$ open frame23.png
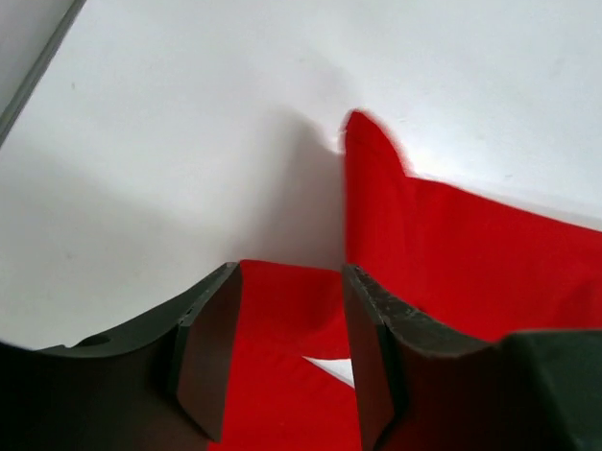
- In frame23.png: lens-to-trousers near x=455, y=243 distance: 11.0 in
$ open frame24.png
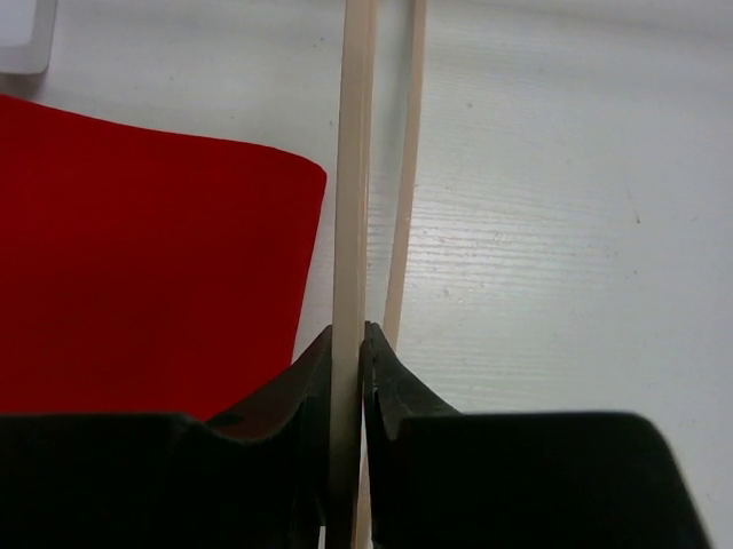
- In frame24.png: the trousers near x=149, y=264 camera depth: 9.2 in
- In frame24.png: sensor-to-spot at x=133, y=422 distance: 1.3 in
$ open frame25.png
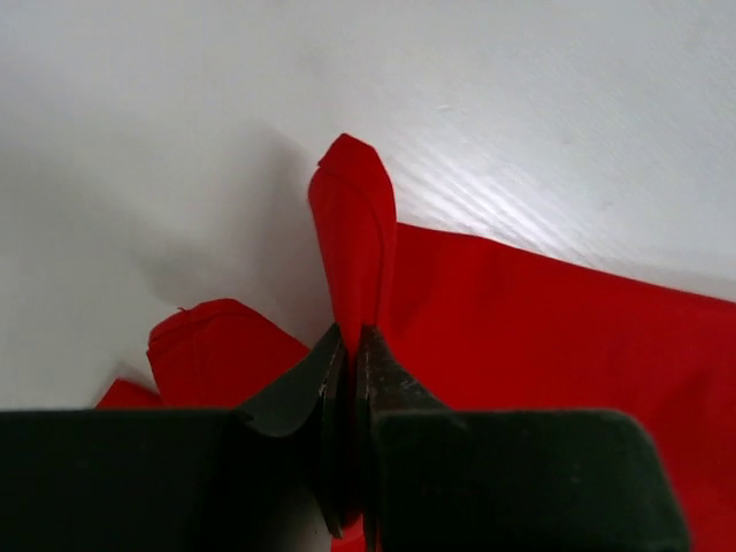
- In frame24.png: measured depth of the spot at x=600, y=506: 1.2 in
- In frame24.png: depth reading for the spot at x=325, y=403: 4.0 in
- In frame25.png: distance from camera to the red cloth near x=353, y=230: 6.2 in
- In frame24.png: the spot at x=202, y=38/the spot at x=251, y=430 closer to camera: the spot at x=251, y=430
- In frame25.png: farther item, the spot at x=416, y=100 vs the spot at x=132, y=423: the spot at x=416, y=100
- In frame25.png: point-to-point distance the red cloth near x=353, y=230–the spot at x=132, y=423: 5.1 in
